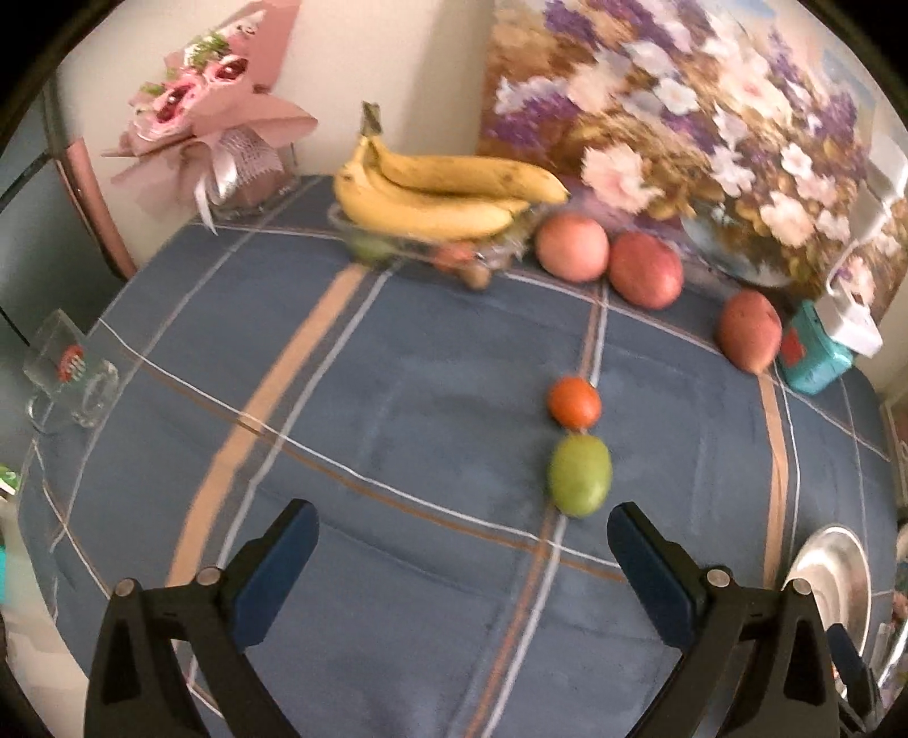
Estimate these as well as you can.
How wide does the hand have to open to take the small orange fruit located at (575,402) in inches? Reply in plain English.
1.6 inches
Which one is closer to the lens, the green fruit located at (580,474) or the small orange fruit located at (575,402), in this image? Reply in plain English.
The green fruit is closer to the camera.
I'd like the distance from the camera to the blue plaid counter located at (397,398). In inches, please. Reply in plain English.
Roughly 9.8 inches from the viewpoint.
